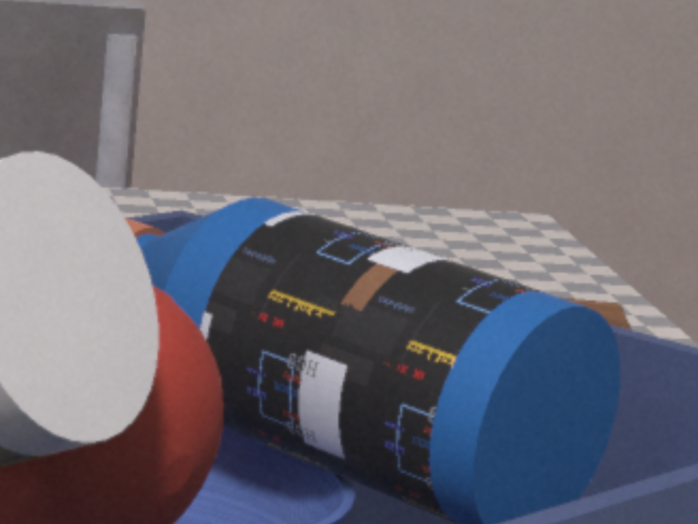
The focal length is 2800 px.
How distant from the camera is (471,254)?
136.2cm

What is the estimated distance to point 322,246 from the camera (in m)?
0.81

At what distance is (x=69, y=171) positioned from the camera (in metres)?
0.64

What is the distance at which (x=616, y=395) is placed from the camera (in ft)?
2.65

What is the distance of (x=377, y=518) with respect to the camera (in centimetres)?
92.2

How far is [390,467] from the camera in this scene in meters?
0.78
